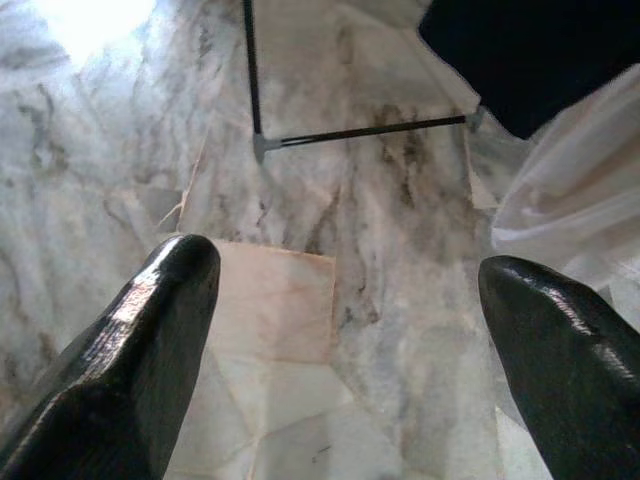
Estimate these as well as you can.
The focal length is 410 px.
Which is the closer of the two, point [334, 209] or point [369, 455]?
Answer:
Point [369, 455] is closest.
Which is the closer of the two, point [539, 424] or point [131, 263]?
Answer:
Point [539, 424] is closest.
Which is the closer of the two, point [200, 332] or point [359, 418]?
Answer:
Point [200, 332] is closest.
Report the point-to-point distance between point [359, 418] and point [131, 263].
Answer:
I'd say 0.472 m.
